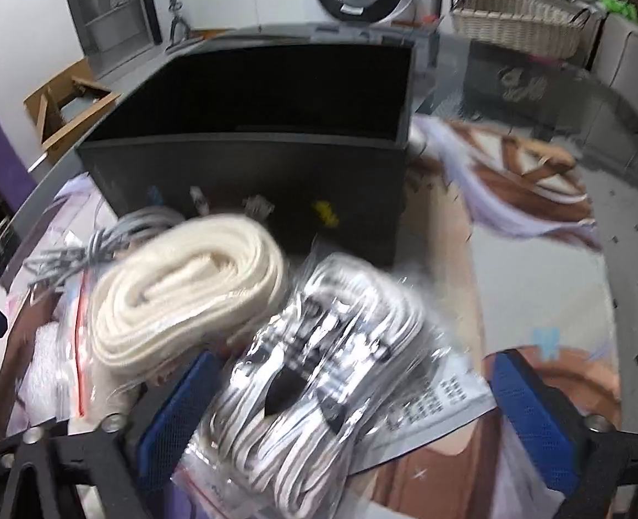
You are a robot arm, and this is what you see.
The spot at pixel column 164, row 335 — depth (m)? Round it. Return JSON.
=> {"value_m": 0.11}
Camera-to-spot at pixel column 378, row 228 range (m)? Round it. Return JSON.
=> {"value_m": 0.15}
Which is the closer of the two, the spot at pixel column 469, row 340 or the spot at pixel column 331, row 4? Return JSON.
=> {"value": "spot at pixel column 469, row 340"}
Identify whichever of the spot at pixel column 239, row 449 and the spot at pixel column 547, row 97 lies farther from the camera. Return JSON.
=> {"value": "spot at pixel column 547, row 97"}
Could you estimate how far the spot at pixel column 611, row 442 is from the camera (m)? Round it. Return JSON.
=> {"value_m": 0.05}
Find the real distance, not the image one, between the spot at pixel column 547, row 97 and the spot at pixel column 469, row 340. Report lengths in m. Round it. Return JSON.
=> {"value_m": 0.42}
